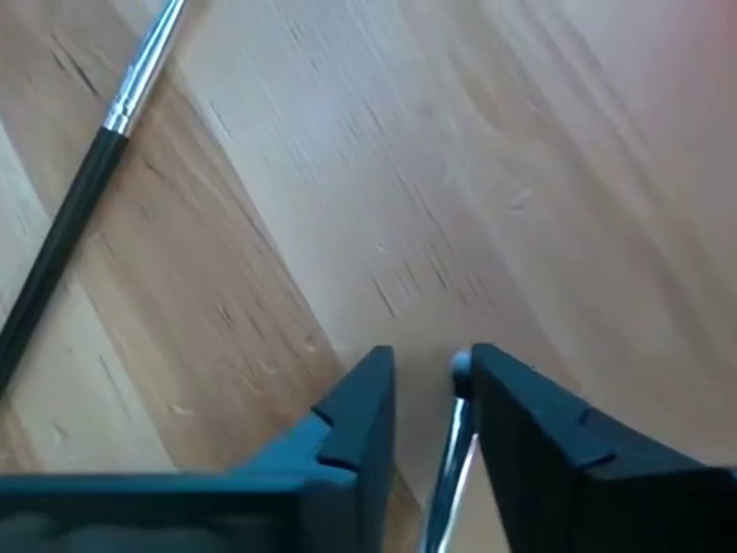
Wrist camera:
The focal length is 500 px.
camera to the thin paintbrush @ (449, 446) distance pls
Answer:
Around 11 cm.
camera to point (22, 169) distance pls
Answer:
Around 12 cm.
camera to point (269, 478) distance pls
Answer:
Around 3 cm.
camera to point (280, 183) distance pls
Answer:
Around 12 cm.
camera to point (730, 378) distance pls
Answer:
Around 11 cm.
camera to point (642, 192) distance pls
Answer:
Around 11 cm.
What's the depth of point (278, 521) in this frame?
Answer:
3 cm.
